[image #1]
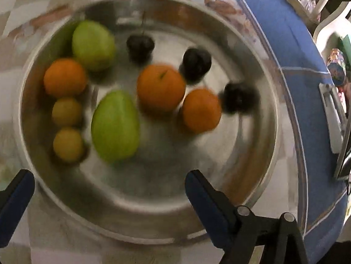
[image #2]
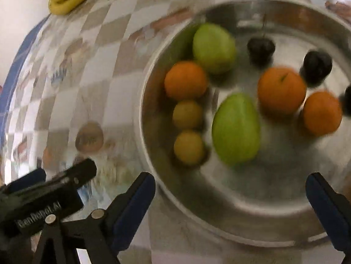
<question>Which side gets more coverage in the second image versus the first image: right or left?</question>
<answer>left</answer>
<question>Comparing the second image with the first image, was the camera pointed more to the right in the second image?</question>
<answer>no</answer>
